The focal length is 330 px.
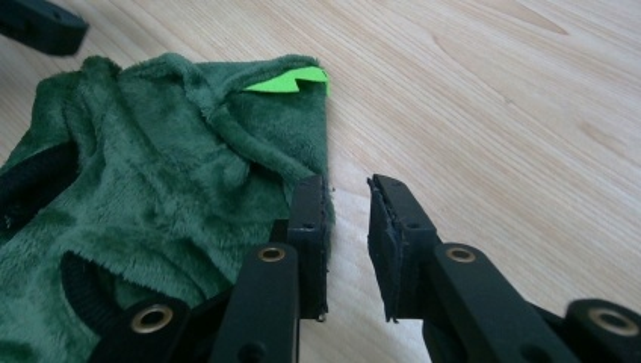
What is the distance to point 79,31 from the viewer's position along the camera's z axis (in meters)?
0.149

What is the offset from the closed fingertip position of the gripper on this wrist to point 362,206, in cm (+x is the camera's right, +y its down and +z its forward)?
(1.1, 0.5, 4.0)

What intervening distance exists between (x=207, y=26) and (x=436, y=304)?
0.209m

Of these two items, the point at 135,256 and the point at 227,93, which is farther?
the point at 227,93

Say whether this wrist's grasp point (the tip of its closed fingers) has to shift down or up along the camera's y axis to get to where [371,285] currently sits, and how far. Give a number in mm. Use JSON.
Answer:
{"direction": "down", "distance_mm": 37}

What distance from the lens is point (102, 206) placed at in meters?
0.120

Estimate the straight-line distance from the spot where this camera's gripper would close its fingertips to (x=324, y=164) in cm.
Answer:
4.2

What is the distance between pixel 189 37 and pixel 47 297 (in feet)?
0.539

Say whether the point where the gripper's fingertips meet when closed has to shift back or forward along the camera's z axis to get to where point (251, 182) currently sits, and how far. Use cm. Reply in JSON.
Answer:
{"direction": "forward", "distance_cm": 3.3}

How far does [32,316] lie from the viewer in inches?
3.78

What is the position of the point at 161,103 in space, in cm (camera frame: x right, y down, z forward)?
(-8.3, -4.0, 17.1)

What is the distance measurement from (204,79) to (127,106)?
0.040m

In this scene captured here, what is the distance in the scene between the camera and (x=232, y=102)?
164 mm

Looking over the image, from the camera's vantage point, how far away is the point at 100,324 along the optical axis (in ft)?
0.297

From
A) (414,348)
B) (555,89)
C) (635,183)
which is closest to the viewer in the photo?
(414,348)

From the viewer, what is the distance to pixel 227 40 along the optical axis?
0.201 metres

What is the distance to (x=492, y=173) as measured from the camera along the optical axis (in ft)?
0.507

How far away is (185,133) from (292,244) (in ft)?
0.361

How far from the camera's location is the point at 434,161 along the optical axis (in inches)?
6.26

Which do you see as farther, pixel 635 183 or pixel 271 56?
pixel 271 56

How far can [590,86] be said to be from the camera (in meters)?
0.171

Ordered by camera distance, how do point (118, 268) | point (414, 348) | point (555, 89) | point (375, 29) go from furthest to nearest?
point (375, 29) → point (555, 89) → point (414, 348) → point (118, 268)

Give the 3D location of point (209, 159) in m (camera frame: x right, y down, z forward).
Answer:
(-0.048, -0.009, 0.144)

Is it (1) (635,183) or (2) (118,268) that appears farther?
(1) (635,183)

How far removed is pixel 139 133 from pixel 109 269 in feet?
0.239

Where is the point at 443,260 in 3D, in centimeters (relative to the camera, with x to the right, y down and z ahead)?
(2.6, 1.7, 6.9)

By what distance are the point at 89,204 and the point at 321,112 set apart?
0.350 ft
